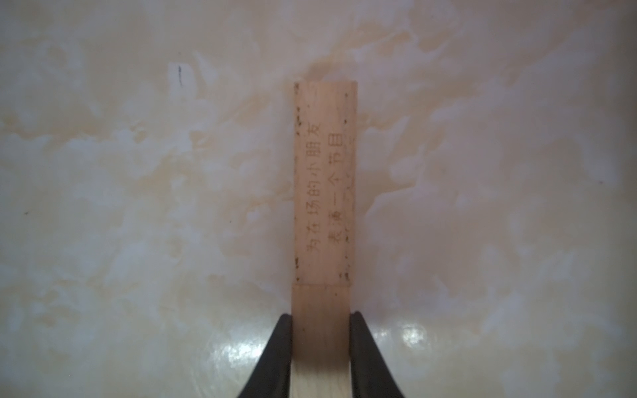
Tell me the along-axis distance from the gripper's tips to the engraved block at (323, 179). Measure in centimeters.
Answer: 1.8cm.
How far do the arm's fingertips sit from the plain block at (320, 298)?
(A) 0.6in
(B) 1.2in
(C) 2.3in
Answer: (A) 0.6in
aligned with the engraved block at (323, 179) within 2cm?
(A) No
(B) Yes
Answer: (A) No
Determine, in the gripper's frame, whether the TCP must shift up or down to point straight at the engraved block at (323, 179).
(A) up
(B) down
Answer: (A) up
